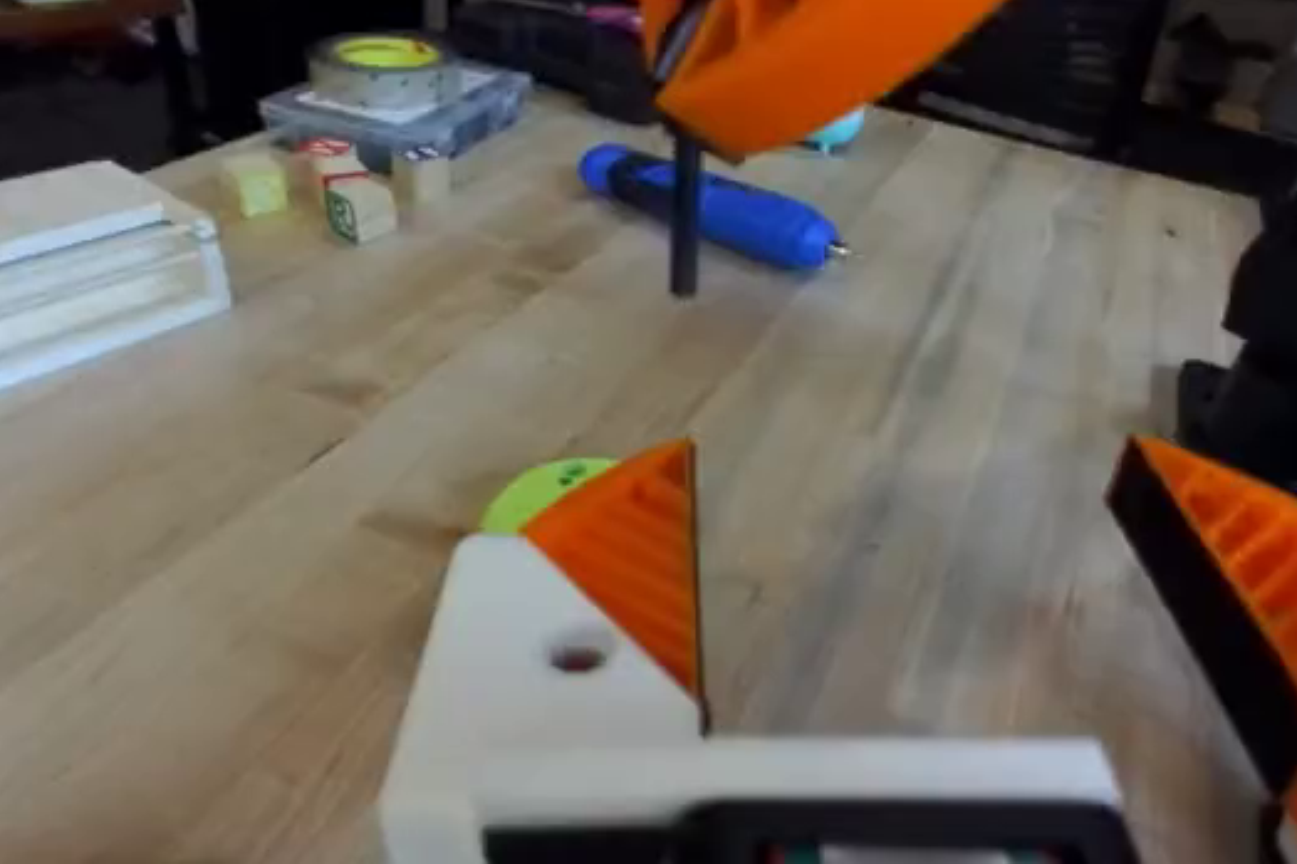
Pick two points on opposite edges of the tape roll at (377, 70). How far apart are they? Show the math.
Physical size ≈ 9.8 cm
Edge pixels: (310, 70), (444, 70)
Apparent size = 444 − 310 = 134 px
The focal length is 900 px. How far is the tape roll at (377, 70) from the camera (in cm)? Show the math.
Distance from the camera = focal length × physical size / apparent size = 900 × 9.8 / 134 = 65.8 cm
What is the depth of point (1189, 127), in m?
1.832
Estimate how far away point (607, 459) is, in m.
0.438
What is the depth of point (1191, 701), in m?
0.361
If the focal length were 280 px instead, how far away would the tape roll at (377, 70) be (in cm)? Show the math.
Distance from the camera = focal length × physical size / apparent size = 280 × 9.8 / 134 = 20.5 cm
